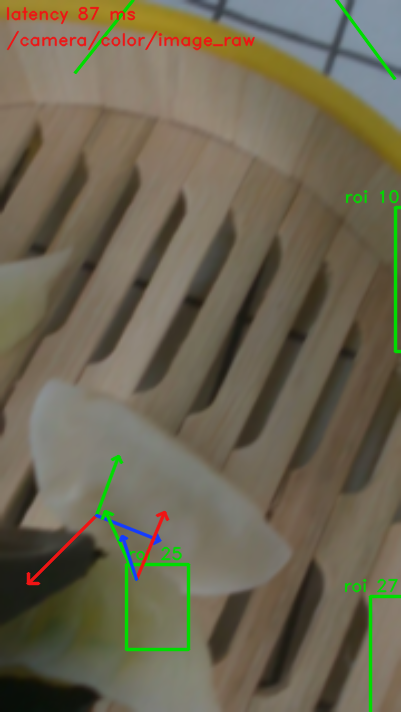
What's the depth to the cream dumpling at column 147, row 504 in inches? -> 5.7
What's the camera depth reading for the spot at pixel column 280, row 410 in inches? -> 6.3
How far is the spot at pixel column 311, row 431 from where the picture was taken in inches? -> 6.4
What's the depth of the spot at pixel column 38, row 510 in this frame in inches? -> 6.0
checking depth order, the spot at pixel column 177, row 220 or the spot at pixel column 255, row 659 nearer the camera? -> spot at pixel column 255, row 659
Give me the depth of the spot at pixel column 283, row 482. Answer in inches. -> 6.2
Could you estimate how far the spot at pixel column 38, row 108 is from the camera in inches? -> 6.7
